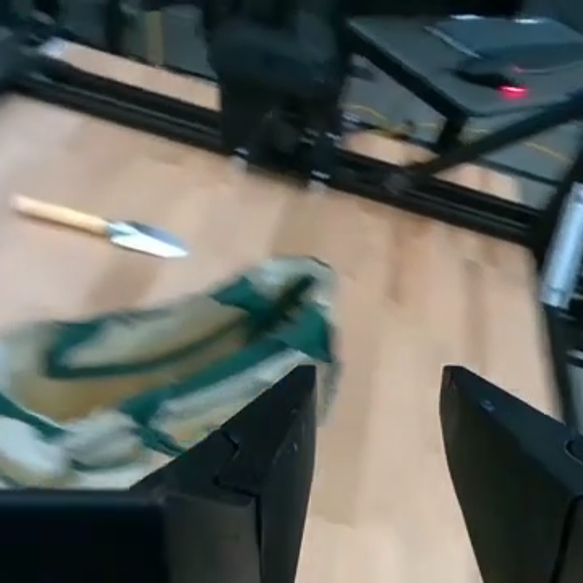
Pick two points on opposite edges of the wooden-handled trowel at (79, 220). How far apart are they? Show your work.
Real size ≈ 18.7 cm
Opposite edges: (12, 201), (188, 252)
Size in the image = √((188 - 12)² + (252 - 201)²) = 183 px
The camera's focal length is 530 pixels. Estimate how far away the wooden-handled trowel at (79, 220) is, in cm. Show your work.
Depth = focal length × real size / size in the image = 530 × 18.7 / 183 = 54.2 cm
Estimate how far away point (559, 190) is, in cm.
67.5
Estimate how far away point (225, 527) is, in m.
0.04
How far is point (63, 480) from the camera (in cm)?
29.6
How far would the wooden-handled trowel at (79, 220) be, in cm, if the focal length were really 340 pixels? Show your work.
Depth = focal length × real size / size in the image = 340 × 18.7 / 183 = 34.7 cm
